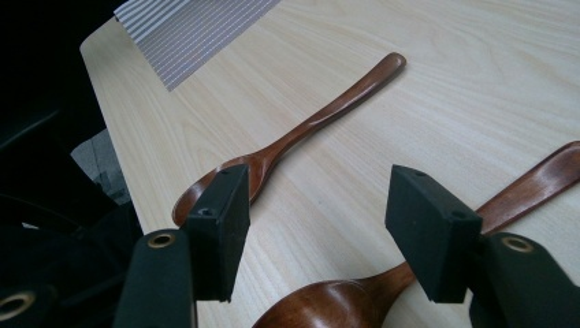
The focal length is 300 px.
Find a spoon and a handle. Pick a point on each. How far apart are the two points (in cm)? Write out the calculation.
Spoon: at (337, 304), depth ≈ 13.3 cm
Handle: at (554, 174), depth ≈ 13.2 cm
Difference in the image plane ≈ 11.4 cm
Depth difference = 13.3 − 13.2 = 0.1 cm
Straight-line distance = √(difference in the image plane² + depth difference²) = √(11.4² + 0.1²) = 11.4 cm
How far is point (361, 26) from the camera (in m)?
0.239
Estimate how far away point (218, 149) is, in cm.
23.0
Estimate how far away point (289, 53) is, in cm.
25.7
